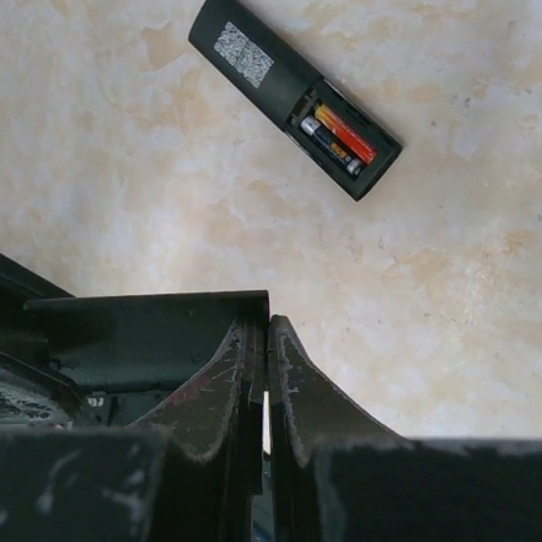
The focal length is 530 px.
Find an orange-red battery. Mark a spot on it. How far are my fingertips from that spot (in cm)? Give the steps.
Where the fingertips would meet: at (264, 324), depth ≈ 14.9 cm
Orange-red battery: at (327, 117), depth ≈ 29.4 cm
Forward = object depth - fingertip depth = 29.4 - 14.9 = 14.5 cm
Right of the fingertips ≈ 3.1 cm
Down from the fingertips ≈ -9.4 cm
Straight-line distance = sqrt(forward^2 + right^2 + down^2) = sqrt(14.5^2 + 3.1^2 + (-9.4)^2) = 17.6 cm
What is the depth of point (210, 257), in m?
0.375
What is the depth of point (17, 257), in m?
0.505
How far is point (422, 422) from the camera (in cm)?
31.0
